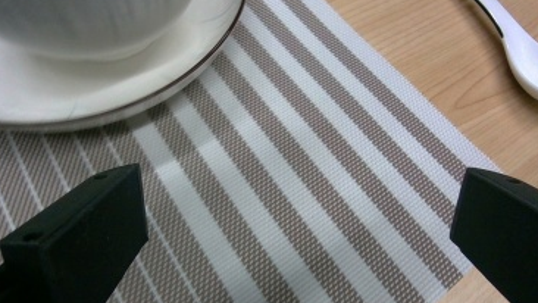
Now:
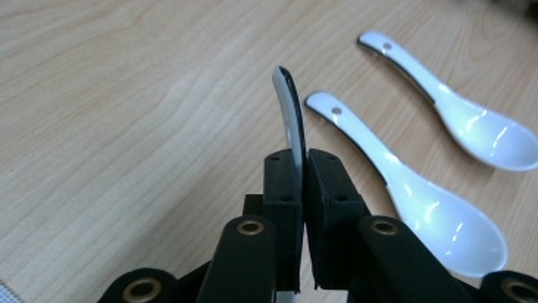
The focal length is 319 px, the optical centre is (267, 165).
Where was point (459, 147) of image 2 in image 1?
out of view
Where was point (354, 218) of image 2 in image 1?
on the gripper
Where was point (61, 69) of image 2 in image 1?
out of view
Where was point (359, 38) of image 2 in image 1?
out of view
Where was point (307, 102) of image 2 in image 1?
out of view
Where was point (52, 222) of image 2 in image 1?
out of view
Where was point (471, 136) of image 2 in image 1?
out of view
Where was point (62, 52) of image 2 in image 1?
out of view
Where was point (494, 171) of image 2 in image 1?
out of view
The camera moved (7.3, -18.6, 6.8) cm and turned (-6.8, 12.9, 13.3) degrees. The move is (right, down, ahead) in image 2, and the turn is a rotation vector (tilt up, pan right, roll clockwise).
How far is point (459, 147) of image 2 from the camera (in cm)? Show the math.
Match in image 1: out of view, so can't triangulate
Estimated depth ≈ 20.7 cm
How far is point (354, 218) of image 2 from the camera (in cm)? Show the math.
Match in image 1: it moves with the camera, so can't triangulate
Estimated depth ≈ 7.9 cm
